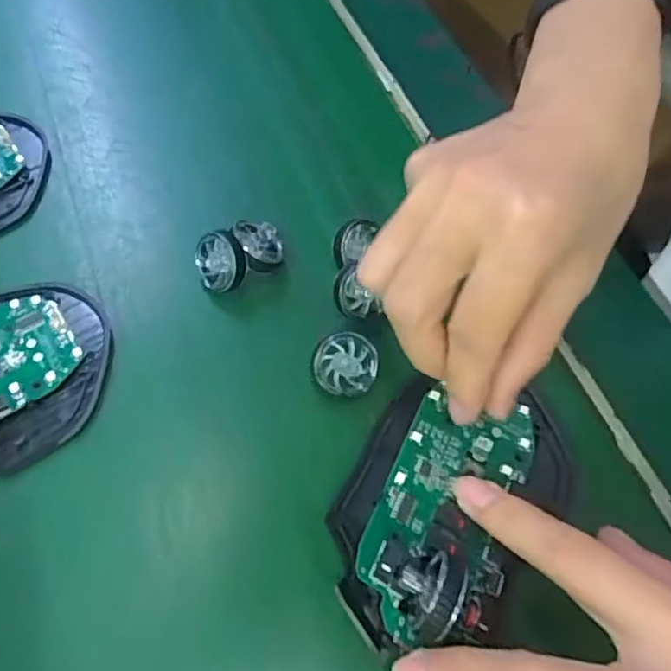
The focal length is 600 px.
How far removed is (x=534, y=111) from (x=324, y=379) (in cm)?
12.9

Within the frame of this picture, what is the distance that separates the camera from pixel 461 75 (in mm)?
338

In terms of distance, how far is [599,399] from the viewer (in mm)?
273

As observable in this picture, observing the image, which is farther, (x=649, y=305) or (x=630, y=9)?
(x=649, y=305)

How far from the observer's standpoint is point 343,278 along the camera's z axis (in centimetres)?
25.8

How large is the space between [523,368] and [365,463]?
0.068 metres

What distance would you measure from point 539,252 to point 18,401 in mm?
193

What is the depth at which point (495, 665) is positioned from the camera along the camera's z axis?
183mm

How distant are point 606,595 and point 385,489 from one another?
73 mm

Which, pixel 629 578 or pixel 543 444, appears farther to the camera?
pixel 543 444

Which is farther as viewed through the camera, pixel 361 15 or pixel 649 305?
pixel 361 15

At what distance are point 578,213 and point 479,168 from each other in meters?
0.033

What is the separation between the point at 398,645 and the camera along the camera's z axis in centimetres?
21.3

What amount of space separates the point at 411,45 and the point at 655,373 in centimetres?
21.7

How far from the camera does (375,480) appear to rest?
23.6 cm

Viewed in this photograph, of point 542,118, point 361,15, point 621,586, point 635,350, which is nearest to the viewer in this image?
point 621,586

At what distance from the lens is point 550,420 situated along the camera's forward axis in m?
0.264

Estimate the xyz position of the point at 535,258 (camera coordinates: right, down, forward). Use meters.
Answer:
(0.061, -0.025, 0.195)

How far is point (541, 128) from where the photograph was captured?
0.218m

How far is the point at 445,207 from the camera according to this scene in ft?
0.656

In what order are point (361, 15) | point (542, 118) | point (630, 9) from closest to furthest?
point (542, 118) < point (630, 9) < point (361, 15)

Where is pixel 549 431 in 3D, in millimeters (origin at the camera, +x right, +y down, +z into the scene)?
(84, 36, 261)

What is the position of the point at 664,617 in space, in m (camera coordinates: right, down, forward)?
(0.086, 0.074, 0.184)
